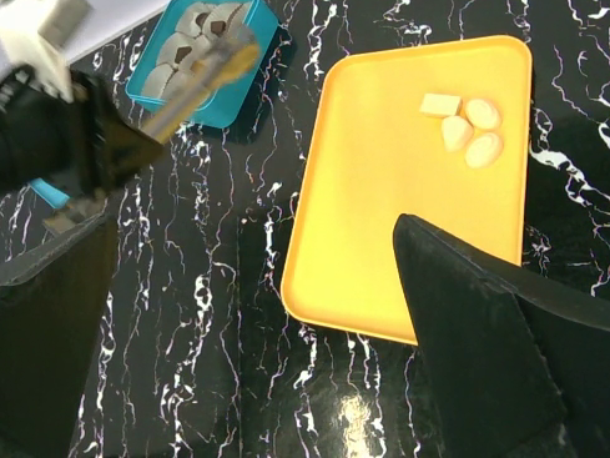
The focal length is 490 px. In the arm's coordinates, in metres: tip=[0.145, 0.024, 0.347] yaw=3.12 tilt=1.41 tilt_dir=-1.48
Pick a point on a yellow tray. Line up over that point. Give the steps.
Yellow tray: pixel (379, 209)
Where the gripper would land: (485, 354)
Error right in the picture ≈ -0.071 m
Error up in the picture ≈ 0.143 m
Picture right, in the arm's axes = (cos(yaw), sin(yaw)) = (cos(3.12), sin(3.12)) = (-1.000, 0.022)
Picture up, in the arm's axes = (-sin(yaw), cos(yaw)) = (-0.022, -1.000)
Move = error right * picture right + error up * picture up = -0.071 * (-1.000, 0.022) + 0.143 * (-0.022, -1.000) = (0.068, -0.145) m
Goal = tip + move = (0.145, 0.024) + (0.068, -0.145) = (0.213, -0.121) m
Length of the move = sqrt(0.068^2 + (-0.145)^2) = 0.160 m
Lined up before moving (within 0.02 m)? 0.160 >= 0.02, so no
